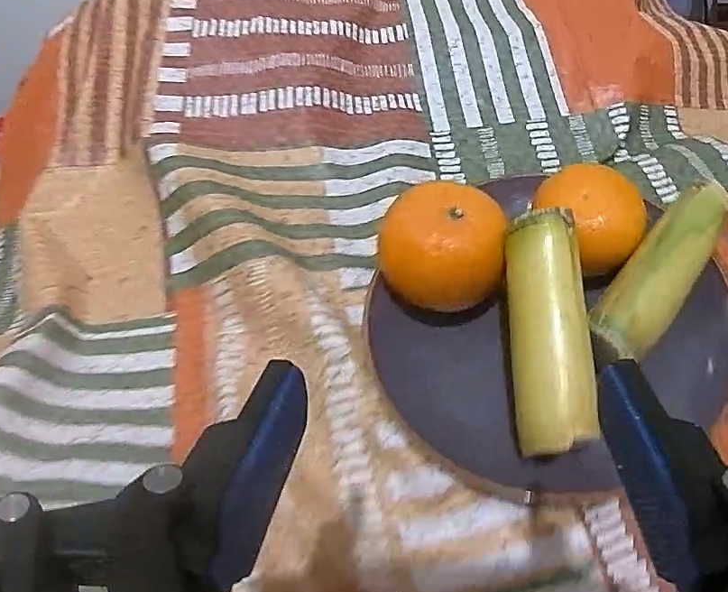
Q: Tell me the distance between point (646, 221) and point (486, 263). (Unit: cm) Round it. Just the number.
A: 9
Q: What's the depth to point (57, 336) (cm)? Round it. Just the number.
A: 29
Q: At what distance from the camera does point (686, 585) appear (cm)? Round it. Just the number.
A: 6
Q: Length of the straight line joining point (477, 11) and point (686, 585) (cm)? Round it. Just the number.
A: 45
